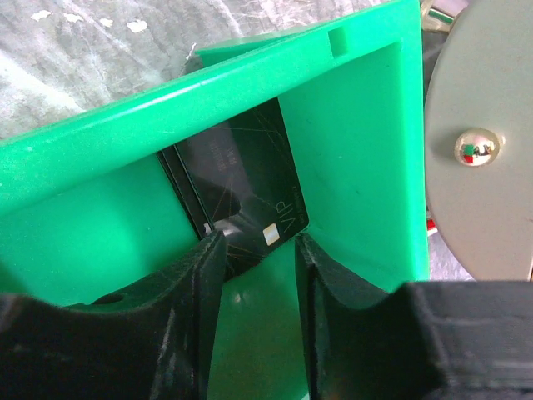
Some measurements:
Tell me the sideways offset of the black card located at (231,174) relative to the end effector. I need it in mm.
left 17

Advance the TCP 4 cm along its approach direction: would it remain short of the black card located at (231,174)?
No.

